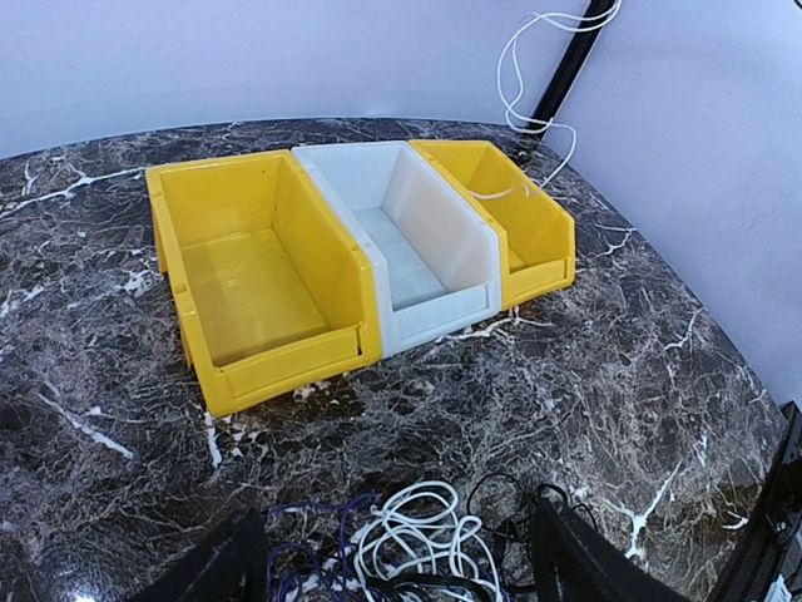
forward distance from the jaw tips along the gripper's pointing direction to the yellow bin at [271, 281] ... 10 in
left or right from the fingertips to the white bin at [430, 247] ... Right
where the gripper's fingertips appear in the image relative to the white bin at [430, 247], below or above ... Below
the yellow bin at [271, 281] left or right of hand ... Left
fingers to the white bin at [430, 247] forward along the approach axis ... 13 in
